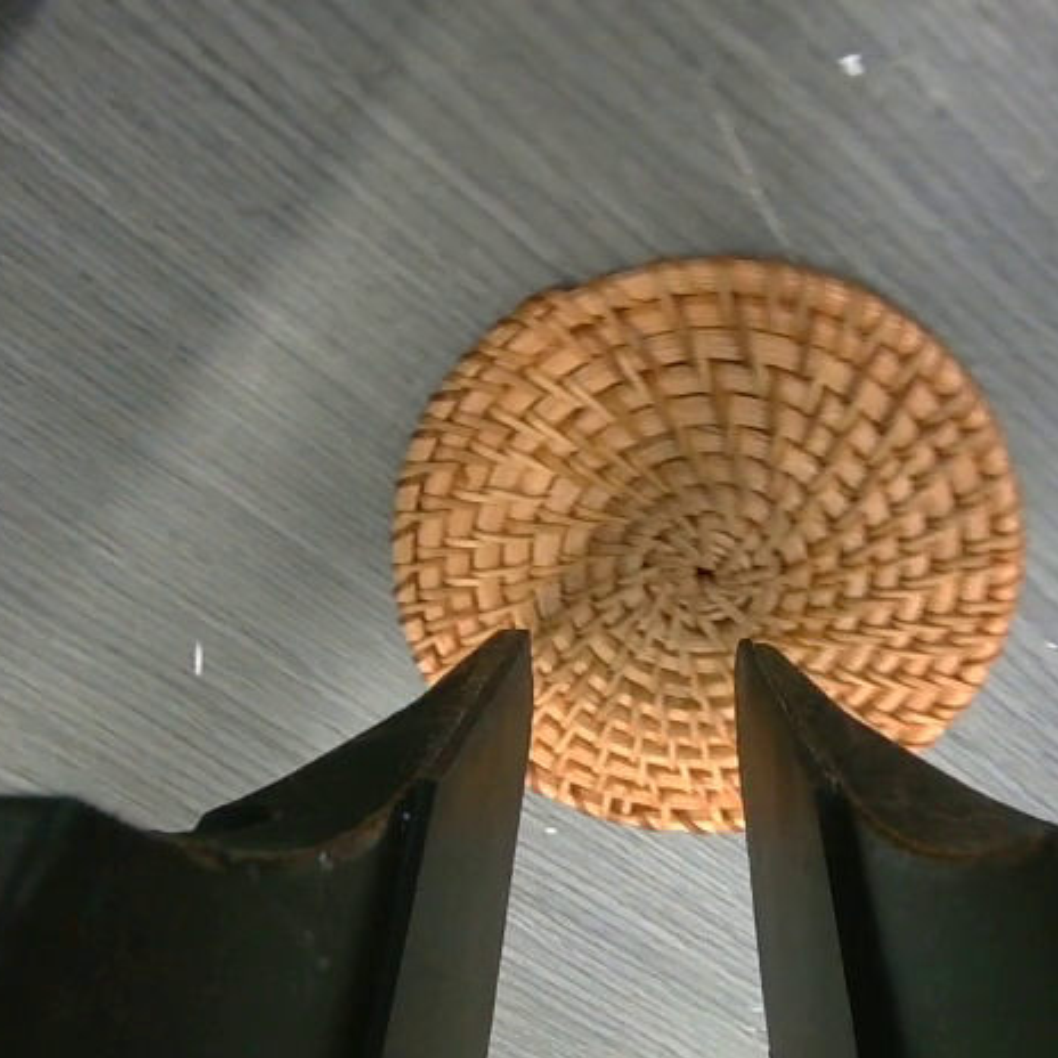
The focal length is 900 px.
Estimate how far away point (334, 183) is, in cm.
13.3
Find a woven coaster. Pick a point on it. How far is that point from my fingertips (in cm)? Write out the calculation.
Where the fingertips would meet: at (629, 652), depth: about 14.9 cm
Woven coaster: at (692, 457), depth: about 14.4 cm
Ahead = object depth - fingertip depth = 14.4 - 14.9 = -0.5 cm
Right of the fingertips: about 1.0 cm
Down from the fingertips: about -3.2 cm
Straight-line distance = sqrt(ahead^2 + right^2 + down^2) = sqrt((-0.5)^2 + 1.0^2 + (-3.2)^2) = 3.4 cm
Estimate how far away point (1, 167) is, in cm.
13.2
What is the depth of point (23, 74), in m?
0.127
